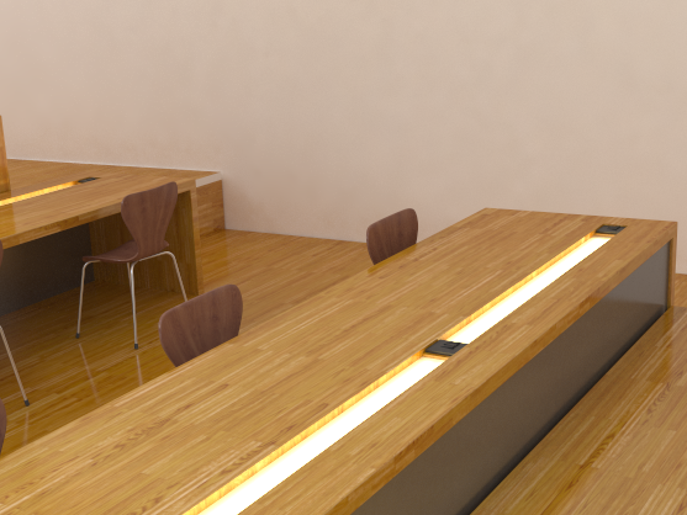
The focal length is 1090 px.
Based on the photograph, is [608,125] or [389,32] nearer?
[608,125]

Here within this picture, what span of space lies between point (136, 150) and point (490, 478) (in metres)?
4.97

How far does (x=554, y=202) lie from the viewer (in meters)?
5.91

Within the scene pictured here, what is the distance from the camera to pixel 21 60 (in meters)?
7.62

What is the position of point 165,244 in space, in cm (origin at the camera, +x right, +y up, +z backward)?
(-83, 6, -506)

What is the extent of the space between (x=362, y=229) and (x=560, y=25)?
1660mm

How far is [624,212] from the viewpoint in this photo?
574 centimetres

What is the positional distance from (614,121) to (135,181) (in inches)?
95.9

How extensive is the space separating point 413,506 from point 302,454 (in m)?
0.28

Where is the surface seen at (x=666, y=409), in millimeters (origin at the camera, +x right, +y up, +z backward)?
(939, -446, -3277)

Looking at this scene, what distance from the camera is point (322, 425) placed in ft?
8.22

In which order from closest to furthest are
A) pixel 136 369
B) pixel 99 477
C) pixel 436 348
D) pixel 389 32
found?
1. pixel 99 477
2. pixel 436 348
3. pixel 136 369
4. pixel 389 32

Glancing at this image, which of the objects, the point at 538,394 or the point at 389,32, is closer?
the point at 538,394

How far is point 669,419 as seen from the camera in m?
3.21

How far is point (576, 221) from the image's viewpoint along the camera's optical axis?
14.0 feet

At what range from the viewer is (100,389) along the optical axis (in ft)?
14.3

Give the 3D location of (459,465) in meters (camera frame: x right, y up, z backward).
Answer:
(0.28, -0.50, -2.64)

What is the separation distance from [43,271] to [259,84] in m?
1.86

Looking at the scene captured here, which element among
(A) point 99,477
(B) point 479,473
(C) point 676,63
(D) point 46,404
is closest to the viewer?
(A) point 99,477

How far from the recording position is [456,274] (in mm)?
3618

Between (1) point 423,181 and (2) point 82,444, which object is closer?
(2) point 82,444

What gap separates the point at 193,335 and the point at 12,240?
5.41ft

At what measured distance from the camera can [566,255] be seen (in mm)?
3867
